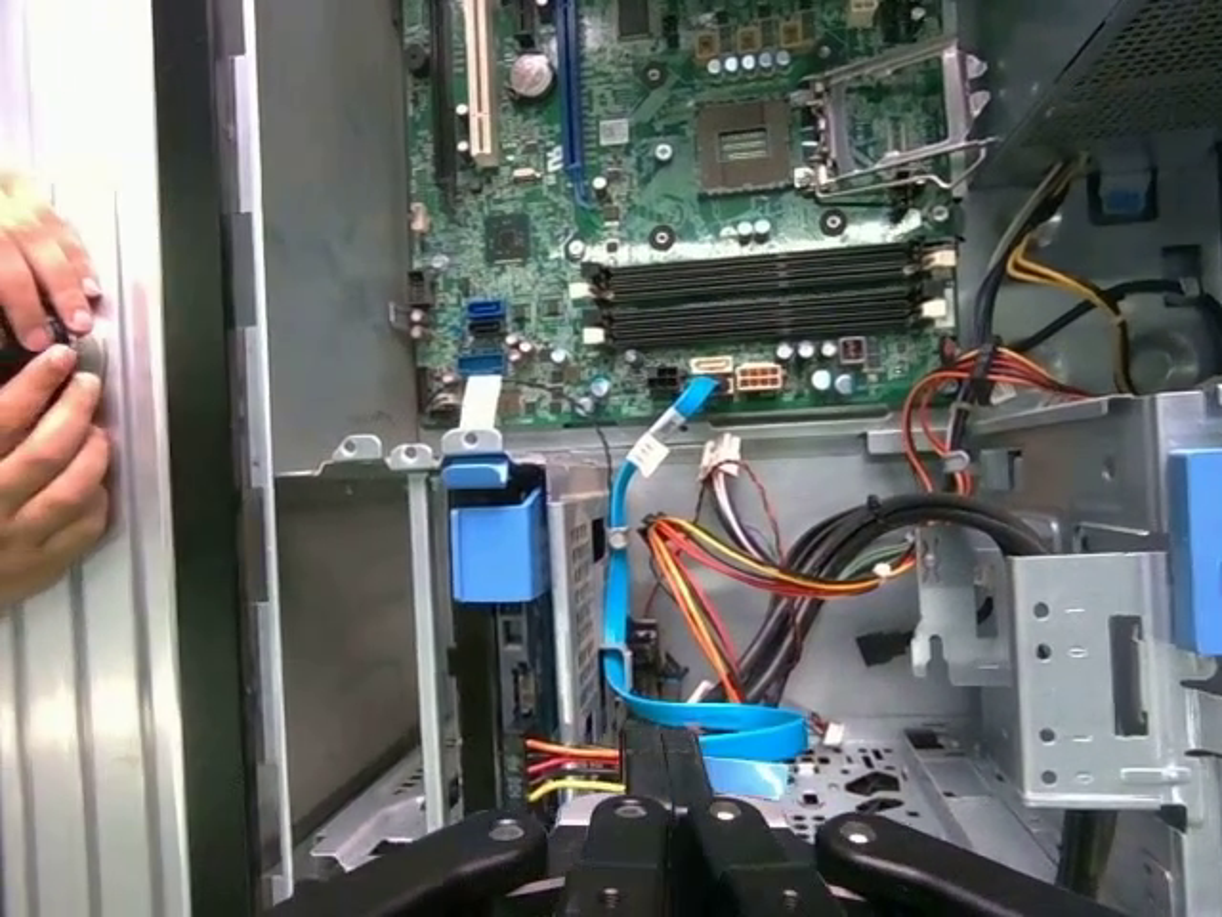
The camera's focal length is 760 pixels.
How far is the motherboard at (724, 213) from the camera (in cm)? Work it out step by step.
Actual size ~ 24.6 cm
Endpoints: (411, 213), (957, 213)
Apparent size = 957 - 411 = 546 px
Depth = focal length * actual size / apparent size = 760 * 24.6 / 546 = 34.2 cm
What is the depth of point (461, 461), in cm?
21.1
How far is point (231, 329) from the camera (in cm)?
20.7
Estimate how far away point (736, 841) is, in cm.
10.1
